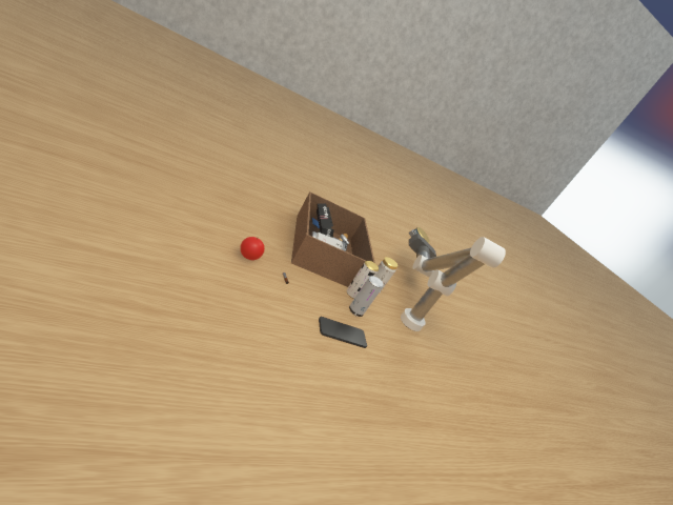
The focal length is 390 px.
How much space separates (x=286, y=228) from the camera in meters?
1.496

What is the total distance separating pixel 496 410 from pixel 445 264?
47.9 cm

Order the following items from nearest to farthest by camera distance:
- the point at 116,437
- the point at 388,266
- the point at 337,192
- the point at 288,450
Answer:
1. the point at 116,437
2. the point at 288,450
3. the point at 388,266
4. the point at 337,192

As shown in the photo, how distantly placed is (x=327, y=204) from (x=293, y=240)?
0.724 feet

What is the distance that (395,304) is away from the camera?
1436 millimetres

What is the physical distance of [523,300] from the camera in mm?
2200

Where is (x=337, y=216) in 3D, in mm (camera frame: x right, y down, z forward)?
(2, -152, 1639)

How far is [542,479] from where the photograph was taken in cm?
105.2

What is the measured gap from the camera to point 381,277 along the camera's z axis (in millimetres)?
1379

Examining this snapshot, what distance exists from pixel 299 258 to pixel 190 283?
1.300 ft

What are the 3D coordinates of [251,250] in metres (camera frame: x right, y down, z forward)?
(-0.252, -0.005, 1.168)

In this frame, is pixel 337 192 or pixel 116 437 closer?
pixel 116 437

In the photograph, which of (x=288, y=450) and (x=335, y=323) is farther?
(x=335, y=323)

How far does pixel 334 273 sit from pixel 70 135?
0.977 metres

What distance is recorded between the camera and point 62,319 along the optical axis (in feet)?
2.448

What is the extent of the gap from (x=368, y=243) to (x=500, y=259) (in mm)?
509

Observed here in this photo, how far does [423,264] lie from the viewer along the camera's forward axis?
1.502 m

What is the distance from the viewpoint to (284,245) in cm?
138.4

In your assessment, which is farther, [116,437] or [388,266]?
[388,266]

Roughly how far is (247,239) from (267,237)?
0.640 ft

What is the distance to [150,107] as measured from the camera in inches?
71.01

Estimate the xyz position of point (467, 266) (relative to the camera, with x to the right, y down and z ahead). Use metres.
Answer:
(0.386, 0.042, 1.155)

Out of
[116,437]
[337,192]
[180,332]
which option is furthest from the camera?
[337,192]
